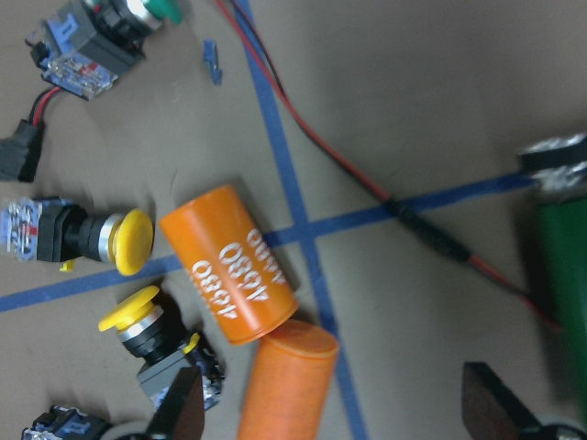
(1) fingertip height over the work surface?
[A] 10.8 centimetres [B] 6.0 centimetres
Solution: A
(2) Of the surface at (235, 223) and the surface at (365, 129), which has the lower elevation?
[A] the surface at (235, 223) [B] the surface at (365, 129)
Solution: B
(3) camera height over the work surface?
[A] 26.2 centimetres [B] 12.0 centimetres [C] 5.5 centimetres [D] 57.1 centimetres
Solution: A
